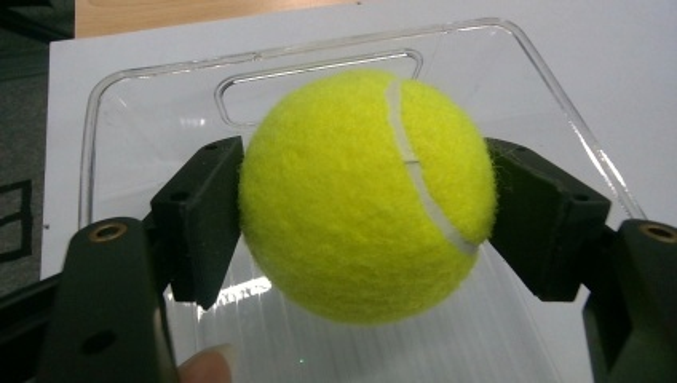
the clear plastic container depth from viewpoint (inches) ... 5.9
